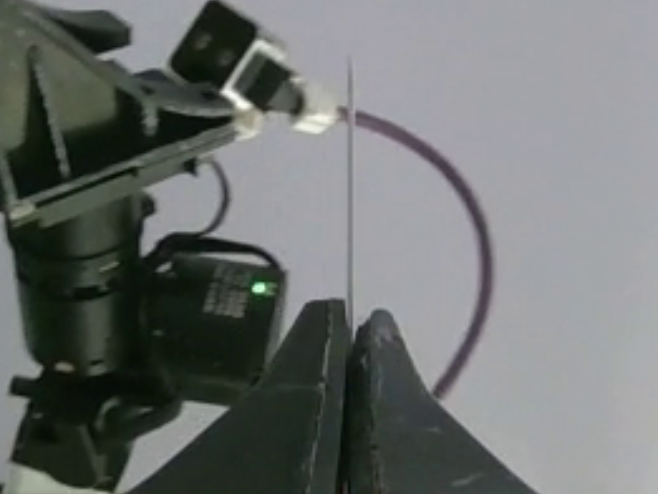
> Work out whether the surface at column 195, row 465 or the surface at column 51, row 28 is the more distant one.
the surface at column 51, row 28
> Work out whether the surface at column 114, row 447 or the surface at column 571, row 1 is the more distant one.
the surface at column 571, row 1
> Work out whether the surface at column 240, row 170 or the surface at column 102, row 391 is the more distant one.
the surface at column 240, row 170
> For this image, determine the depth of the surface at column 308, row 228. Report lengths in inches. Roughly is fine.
34 in
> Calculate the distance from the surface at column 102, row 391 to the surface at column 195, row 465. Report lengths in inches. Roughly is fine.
15 in
